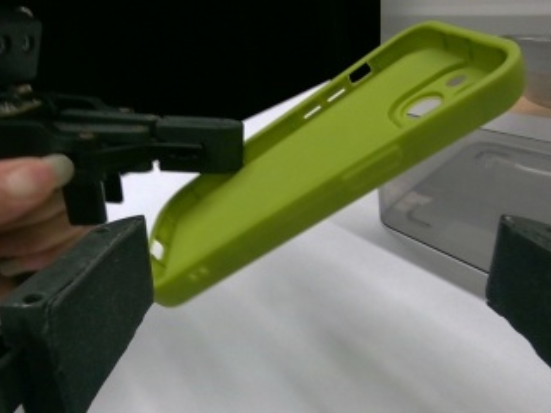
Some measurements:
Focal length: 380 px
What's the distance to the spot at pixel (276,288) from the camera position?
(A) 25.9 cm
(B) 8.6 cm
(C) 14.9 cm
(A)

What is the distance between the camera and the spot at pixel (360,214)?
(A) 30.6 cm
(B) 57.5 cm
(A)

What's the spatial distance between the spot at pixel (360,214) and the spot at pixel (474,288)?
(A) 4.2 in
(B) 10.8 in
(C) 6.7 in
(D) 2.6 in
(A)

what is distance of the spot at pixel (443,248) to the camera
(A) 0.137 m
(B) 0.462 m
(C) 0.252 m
(C)

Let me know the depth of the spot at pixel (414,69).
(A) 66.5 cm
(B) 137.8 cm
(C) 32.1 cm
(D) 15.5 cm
(D)

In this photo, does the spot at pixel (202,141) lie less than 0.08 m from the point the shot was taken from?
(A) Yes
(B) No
(B)

